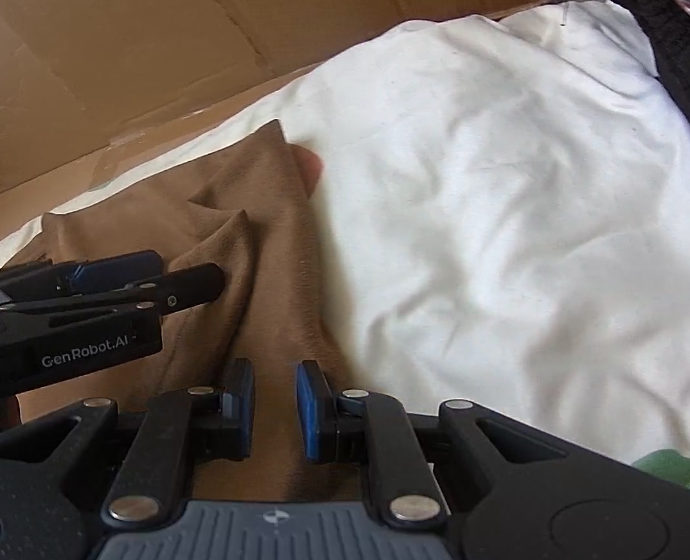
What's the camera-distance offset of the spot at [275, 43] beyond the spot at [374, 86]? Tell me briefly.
81 millimeters more distance.

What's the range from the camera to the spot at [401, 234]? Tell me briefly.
Depth: 206 millimeters.

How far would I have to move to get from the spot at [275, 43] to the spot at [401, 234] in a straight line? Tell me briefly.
Somewhere around 216 millimeters.

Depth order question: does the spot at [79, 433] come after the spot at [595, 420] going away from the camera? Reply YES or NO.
NO

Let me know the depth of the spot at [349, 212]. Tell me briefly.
224 millimeters, roughly.

